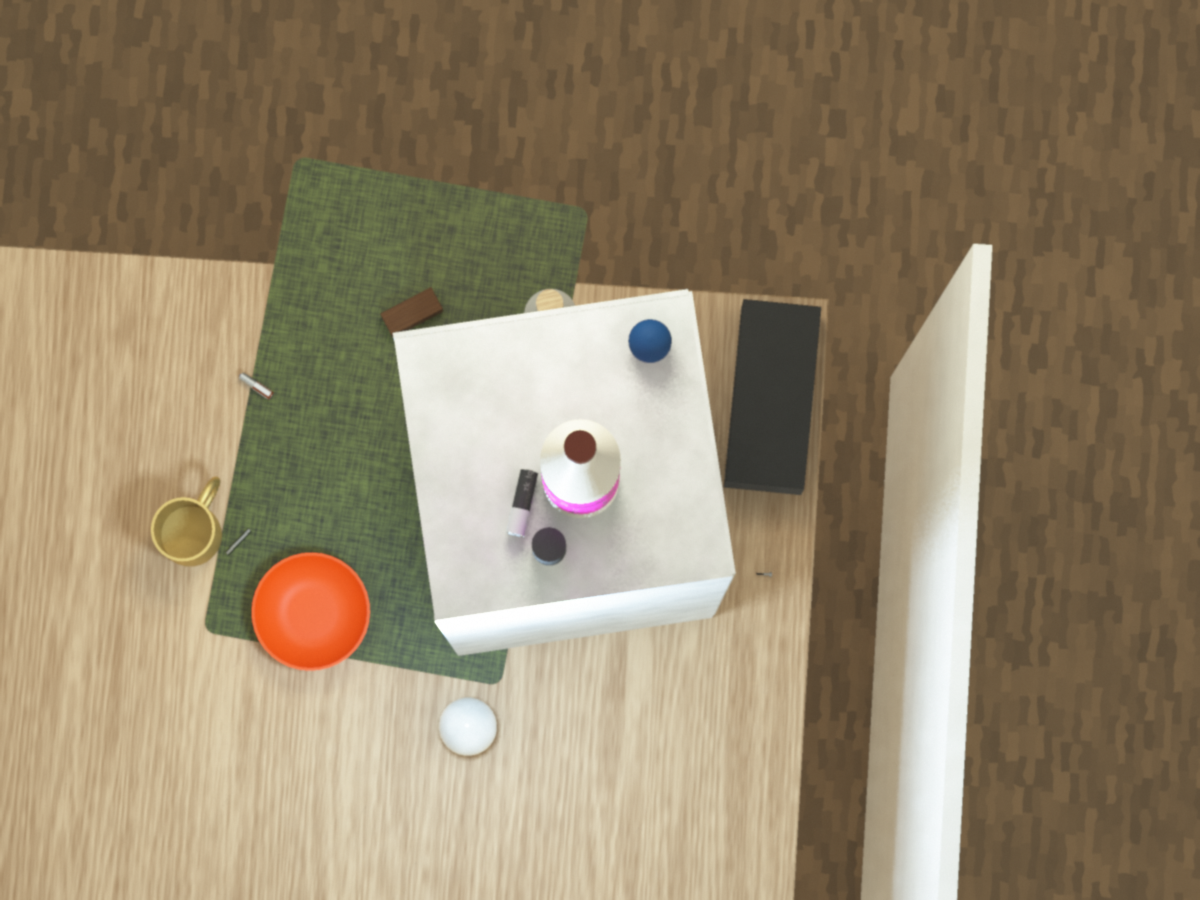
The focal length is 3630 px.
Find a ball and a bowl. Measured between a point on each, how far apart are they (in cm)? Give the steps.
Ball: at (467, 726), depth ≈ 413.9 cm
Bowl: at (310, 611), depth ≈ 421.5 cm
Offset in the image plane ≈ 22.5 cm
Depth offset = 421.5 − 413.9 = 7.6 cm
Total distance = √(offset in the image plane² + depth offset²) = √(22.5² + 7.6²) = 23.7 cm
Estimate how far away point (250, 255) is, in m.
4.989
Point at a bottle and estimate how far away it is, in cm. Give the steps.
Pixel: (580, 468)
Edges: (541, 469), (619, 469)
Apparent span = 619 − 541 = 78 px
Physical span ≈ 7.3 cm
Distance from the camera = focal length × physical span ÷ apparent span = 3630 × 7.3 ÷ 78 = 339.7 cm
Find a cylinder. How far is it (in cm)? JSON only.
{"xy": [549, 546], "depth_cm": 355.1}
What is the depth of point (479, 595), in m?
3.593
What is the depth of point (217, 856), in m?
4.189
